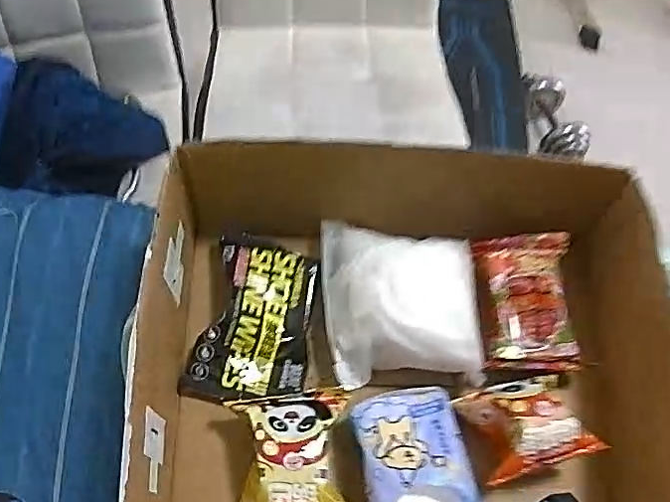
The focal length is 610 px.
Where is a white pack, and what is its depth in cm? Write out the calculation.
Position in the image: (407, 298)
Edges: (324, 308), (475, 298)
Apparent size = sqrt((475 - 324)^2 + (308 - 298)^2) = 151 px
Real size: about 10.4 cm
Distance = focal length * real size / apparent size = 610 * 10.4 / 151 = 42.0 cm
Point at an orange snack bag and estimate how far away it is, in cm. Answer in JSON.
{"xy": [531, 422], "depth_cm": 35.8}
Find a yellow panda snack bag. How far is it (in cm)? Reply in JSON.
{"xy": [287, 457], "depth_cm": 36.3}
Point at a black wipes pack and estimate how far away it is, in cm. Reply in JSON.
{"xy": [253, 318], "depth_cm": 42.3}
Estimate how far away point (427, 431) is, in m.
0.381
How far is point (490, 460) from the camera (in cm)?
40.1
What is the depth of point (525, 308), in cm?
41.2
